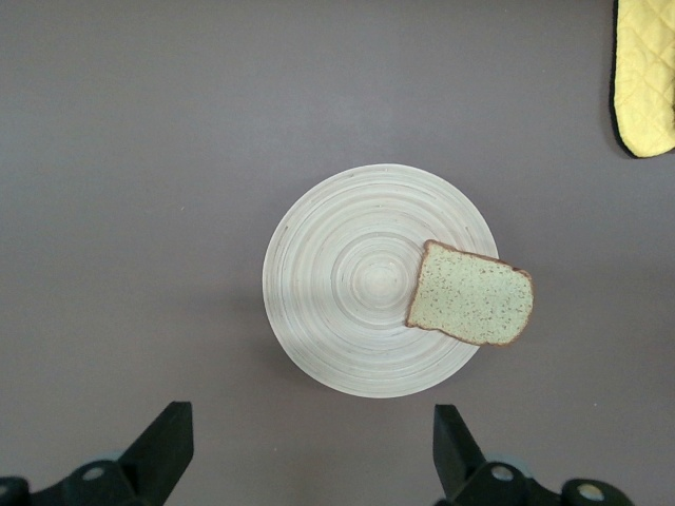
Query: how far forward must the claw go to be level with the plate at pixel x=338, y=306
Roughly is fine. Reply in plain English.
Result: Along where the gripper points, the separation between its tips and the plate at pixel x=338, y=306 is 0.38 meters.
Query: Am I to the right of the bread at pixel x=471, y=296, meaning I should slide left?
Result: no
Query: 0.7 meters forward along the gripper axis — would that still leave it short of the bread at pixel x=471, y=296?
Result: no
